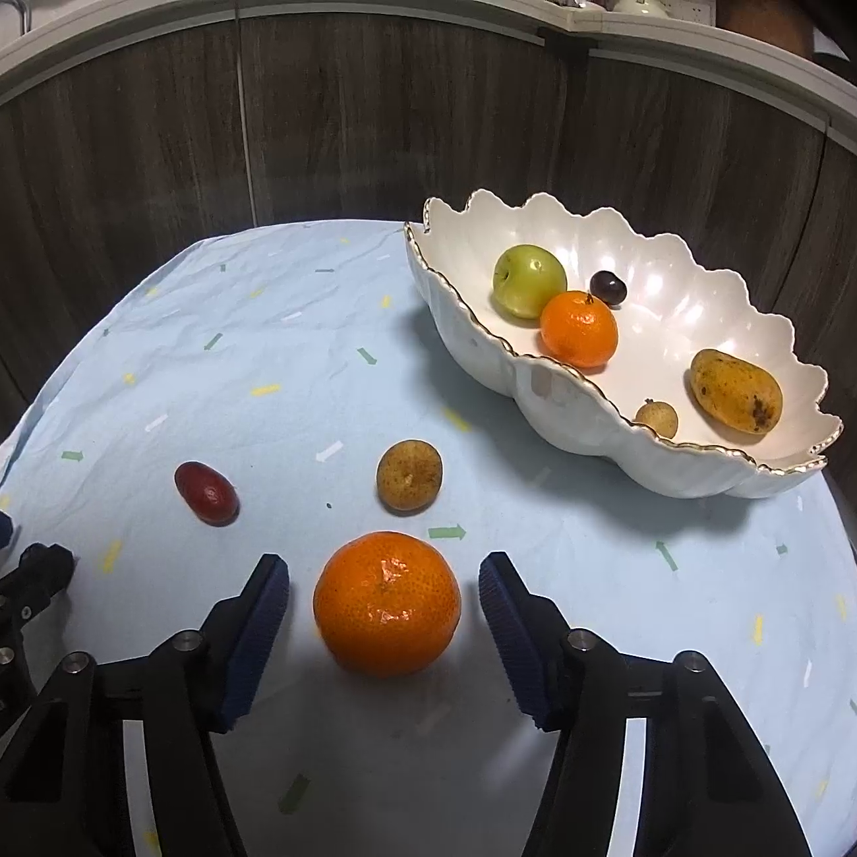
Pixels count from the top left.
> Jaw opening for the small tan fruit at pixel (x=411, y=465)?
Close to 25 millimetres.
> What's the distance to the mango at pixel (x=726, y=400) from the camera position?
Maybe 168 millimetres.
